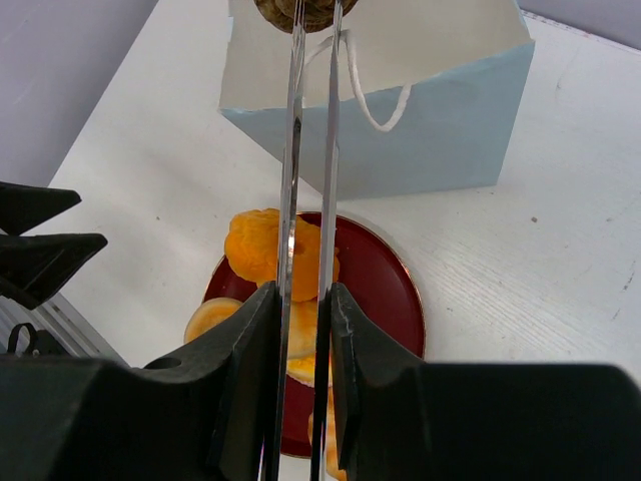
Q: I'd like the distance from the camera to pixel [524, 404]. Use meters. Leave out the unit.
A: 0.032
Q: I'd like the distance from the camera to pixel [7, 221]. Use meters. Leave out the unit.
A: 0.395
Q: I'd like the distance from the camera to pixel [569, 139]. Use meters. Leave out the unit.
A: 0.450
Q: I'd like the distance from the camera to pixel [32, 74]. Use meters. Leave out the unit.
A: 0.637
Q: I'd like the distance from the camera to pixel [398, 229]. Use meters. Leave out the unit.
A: 0.499
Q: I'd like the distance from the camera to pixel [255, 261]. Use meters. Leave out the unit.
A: 0.412
